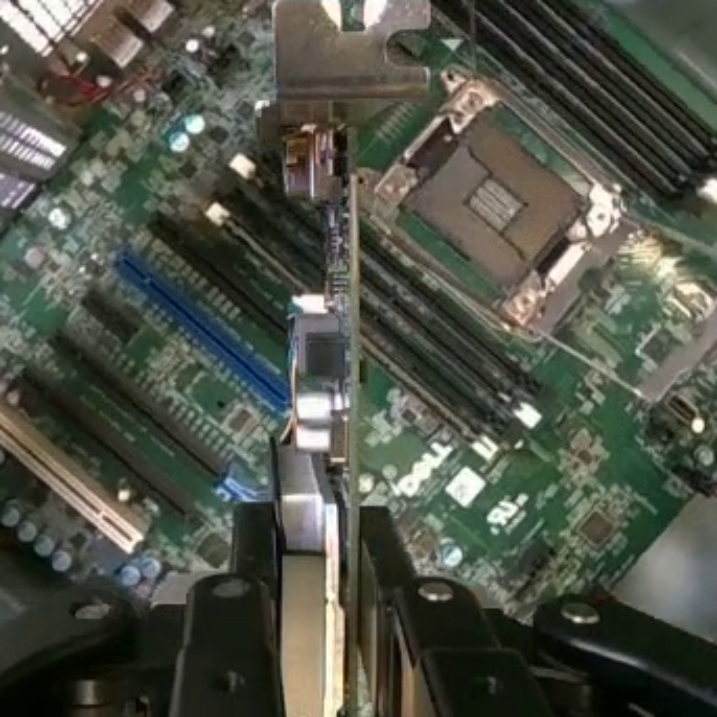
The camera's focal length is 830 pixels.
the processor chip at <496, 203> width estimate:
5.5 centimetres
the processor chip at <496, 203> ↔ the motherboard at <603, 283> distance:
5.4 centimetres
